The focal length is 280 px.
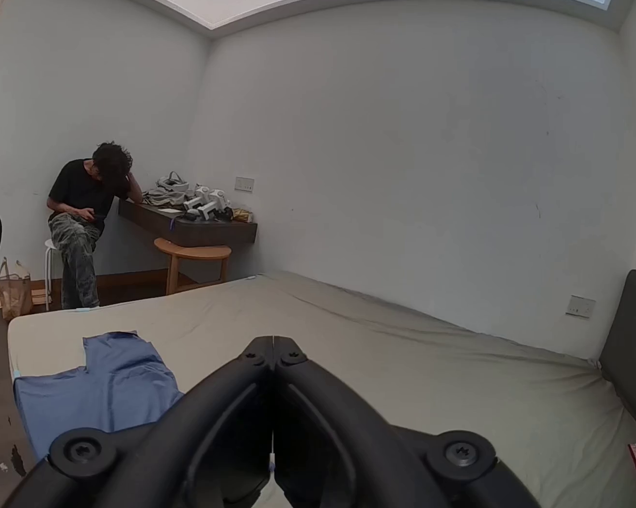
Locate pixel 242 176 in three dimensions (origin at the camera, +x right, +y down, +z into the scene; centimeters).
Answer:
(-54.3, -56.3, 187.4)

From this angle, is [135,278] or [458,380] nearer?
[458,380]

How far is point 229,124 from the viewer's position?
1896 mm

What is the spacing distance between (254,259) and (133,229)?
43.10 inches

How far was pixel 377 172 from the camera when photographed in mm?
1441

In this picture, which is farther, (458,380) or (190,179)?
(190,179)

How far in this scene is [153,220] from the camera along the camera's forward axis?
1461 millimetres

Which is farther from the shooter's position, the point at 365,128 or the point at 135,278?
the point at 135,278

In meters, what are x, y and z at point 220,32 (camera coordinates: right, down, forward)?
(-0.808, -1.976, 1.793)

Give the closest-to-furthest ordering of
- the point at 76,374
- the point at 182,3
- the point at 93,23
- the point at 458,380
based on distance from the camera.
the point at 76,374 < the point at 458,380 < the point at 93,23 < the point at 182,3

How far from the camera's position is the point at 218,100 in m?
1.93

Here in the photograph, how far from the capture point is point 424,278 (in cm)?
137.8

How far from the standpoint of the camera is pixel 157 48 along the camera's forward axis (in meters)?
1.53

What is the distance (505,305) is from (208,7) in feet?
10.34

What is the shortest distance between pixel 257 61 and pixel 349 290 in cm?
179.9

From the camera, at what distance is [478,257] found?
4.081 feet

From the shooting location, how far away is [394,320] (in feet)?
4.18

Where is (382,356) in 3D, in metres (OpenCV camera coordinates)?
(0.236, 0.368, 0.938)

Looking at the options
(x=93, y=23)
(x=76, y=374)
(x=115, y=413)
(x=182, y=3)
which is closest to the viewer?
(x=115, y=413)

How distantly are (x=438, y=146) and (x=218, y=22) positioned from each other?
83.41 inches

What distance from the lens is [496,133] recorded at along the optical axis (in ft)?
3.70

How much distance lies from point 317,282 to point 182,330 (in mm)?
927

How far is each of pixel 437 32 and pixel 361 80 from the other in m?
0.57
